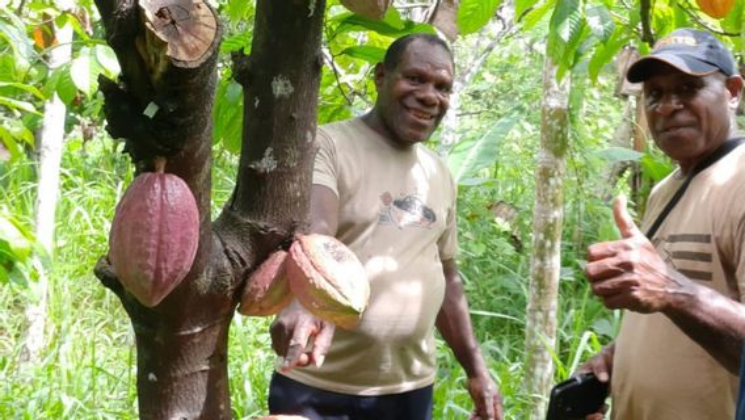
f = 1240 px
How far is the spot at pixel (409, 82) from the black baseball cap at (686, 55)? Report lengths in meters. Straight line: 0.63m.
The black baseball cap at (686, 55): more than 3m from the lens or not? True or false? false
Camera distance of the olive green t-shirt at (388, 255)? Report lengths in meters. Close to 2.71m.
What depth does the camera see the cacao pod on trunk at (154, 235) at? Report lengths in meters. Roughly 1.57m from the viewpoint.
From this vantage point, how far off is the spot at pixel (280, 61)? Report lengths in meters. Its depth is about 1.61m.
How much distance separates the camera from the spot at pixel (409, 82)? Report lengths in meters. The depth is 2.82m.
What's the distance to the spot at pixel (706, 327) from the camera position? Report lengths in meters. That's 2.21m.
